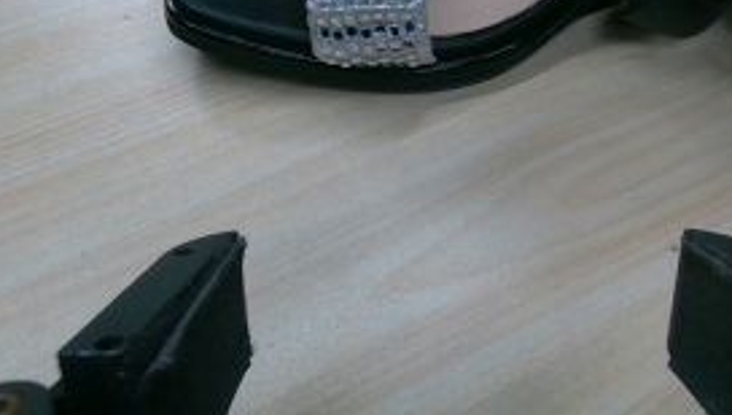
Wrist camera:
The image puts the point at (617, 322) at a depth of 5.2 inches.
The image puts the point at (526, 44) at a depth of 6.9 inches.
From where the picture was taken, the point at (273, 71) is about 6.8 inches away.
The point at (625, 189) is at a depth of 6.1 inches.
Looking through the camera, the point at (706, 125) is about 6.6 inches away.
